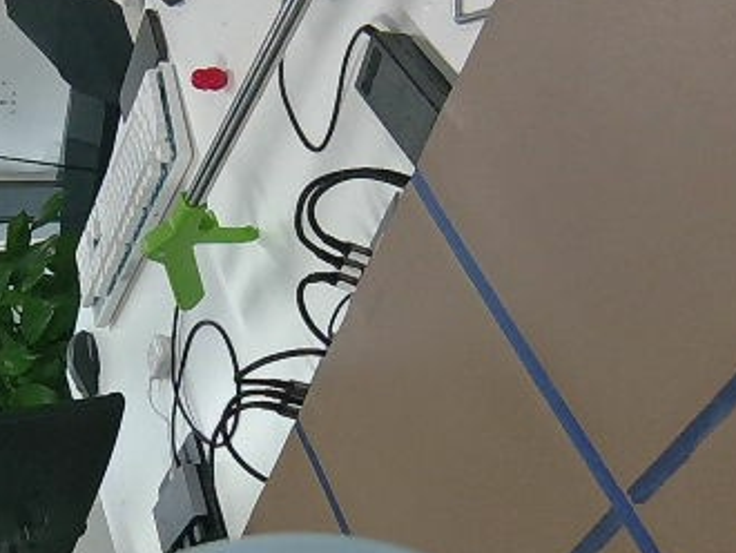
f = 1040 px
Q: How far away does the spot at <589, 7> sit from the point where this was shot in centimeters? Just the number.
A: 50.1
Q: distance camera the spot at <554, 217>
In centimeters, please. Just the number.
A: 52.7
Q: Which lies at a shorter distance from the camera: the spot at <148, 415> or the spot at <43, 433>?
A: spot at <43, 433>
